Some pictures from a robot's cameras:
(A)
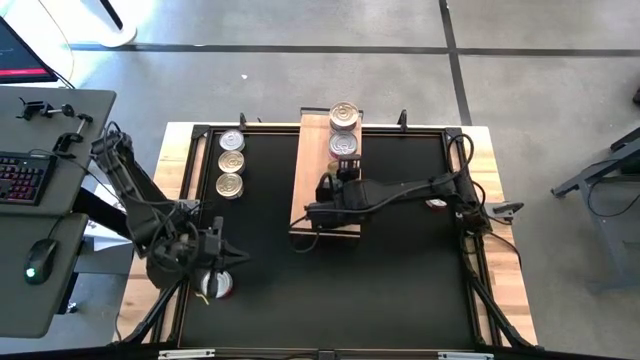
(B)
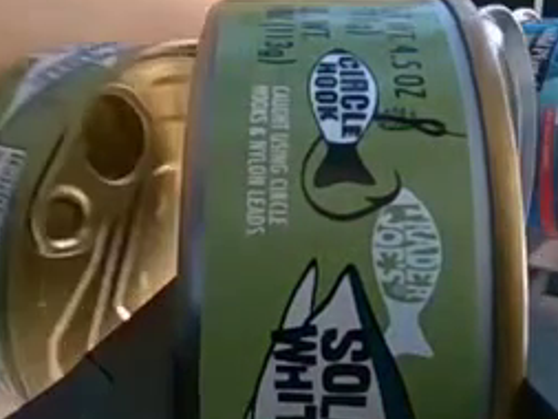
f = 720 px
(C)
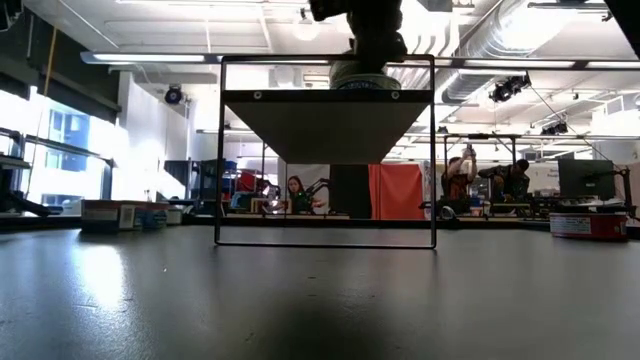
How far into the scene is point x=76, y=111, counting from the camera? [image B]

Around 121 mm.

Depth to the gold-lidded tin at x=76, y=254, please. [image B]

Around 116 mm.

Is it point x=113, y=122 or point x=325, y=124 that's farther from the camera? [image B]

Point x=113, y=122.

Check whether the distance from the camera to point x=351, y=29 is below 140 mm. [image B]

Yes.

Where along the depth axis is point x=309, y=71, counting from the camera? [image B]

Around 86 mm.

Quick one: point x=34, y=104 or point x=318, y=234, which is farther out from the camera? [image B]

Point x=34, y=104.

